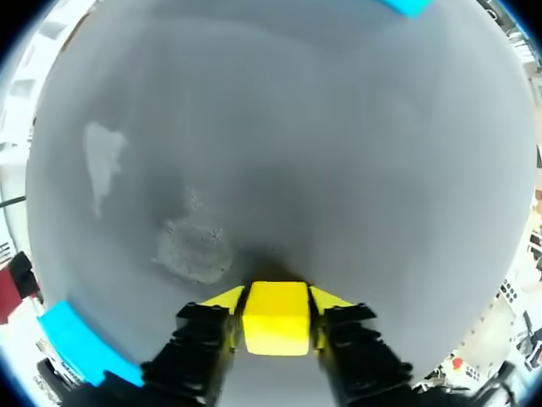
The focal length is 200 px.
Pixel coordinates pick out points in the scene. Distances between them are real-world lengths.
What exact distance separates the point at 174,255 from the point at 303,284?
3.07 inches

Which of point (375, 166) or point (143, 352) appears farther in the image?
point (143, 352)

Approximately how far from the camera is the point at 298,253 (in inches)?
4.00

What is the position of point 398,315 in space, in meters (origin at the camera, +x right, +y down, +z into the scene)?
(0.095, 0.082, 0.105)

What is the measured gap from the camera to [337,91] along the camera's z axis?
0.285ft

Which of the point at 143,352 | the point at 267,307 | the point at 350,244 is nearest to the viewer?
the point at 267,307

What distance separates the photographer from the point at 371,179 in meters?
0.093

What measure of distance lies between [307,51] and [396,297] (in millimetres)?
163

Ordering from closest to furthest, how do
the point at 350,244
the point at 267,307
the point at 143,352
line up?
the point at 267,307
the point at 350,244
the point at 143,352

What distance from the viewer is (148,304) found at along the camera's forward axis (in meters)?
0.117

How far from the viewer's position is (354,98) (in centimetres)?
8.7

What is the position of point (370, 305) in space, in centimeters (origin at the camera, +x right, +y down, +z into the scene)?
(6.6, 6.6, 10.4)

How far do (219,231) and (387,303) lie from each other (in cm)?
11.9

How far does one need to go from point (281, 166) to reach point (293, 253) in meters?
0.046

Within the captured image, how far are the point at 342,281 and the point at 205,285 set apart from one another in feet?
0.272

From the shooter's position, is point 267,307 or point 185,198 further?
point 185,198

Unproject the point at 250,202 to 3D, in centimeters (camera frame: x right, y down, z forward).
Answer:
(-1.0, -0.1, 9.9)

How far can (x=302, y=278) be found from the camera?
0.340 feet

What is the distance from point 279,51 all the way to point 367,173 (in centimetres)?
8.2

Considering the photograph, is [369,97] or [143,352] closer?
[369,97]

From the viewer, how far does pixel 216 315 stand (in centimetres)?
7.0

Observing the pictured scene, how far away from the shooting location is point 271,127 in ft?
0.303

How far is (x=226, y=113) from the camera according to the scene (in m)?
0.093
